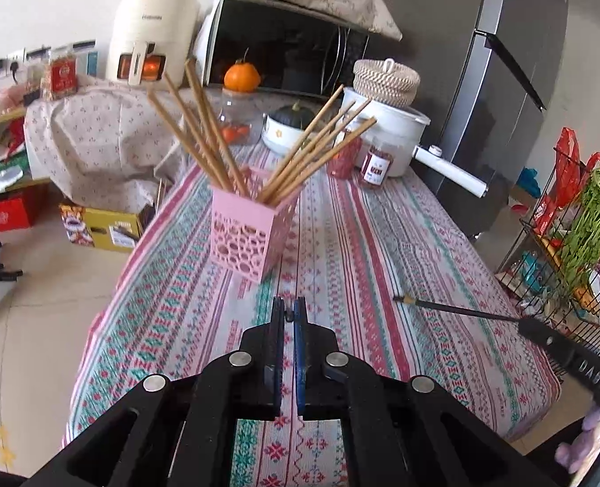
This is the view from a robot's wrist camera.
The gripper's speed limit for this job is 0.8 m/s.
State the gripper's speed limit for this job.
0.8 m/s
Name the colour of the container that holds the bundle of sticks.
The container holding the sticks is pink.
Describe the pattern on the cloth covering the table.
Multicoloured stripes with small geometric motifs
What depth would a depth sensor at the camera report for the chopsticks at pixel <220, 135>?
about 21.4 cm
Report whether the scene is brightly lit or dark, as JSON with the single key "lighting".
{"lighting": "bright"}
